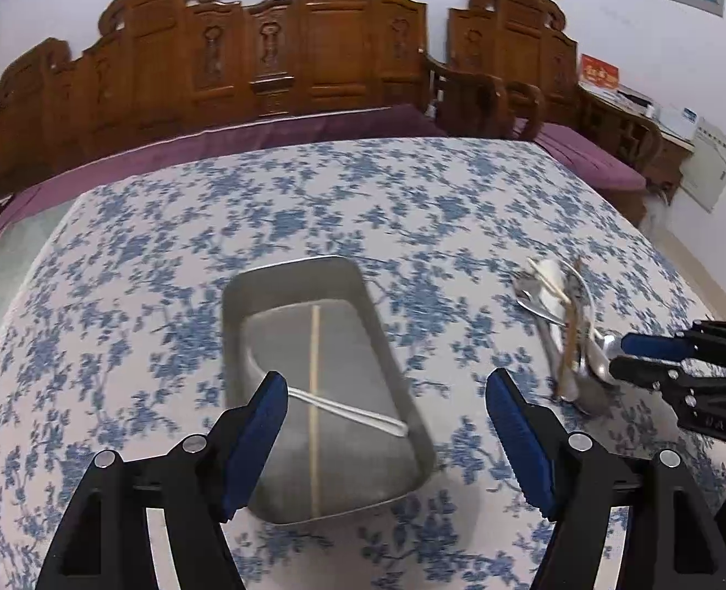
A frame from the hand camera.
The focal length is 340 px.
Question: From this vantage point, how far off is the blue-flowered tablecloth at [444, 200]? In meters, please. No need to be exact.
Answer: 0.48 meters

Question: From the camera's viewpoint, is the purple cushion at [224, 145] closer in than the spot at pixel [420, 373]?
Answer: No

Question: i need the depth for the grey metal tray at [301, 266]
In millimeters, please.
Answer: 301 millimeters

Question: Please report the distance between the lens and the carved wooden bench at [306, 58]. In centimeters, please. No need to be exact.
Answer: 101 centimeters

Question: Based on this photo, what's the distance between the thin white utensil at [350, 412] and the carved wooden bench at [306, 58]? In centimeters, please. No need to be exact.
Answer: 123 centimeters

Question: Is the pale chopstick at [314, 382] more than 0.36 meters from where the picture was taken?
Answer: No

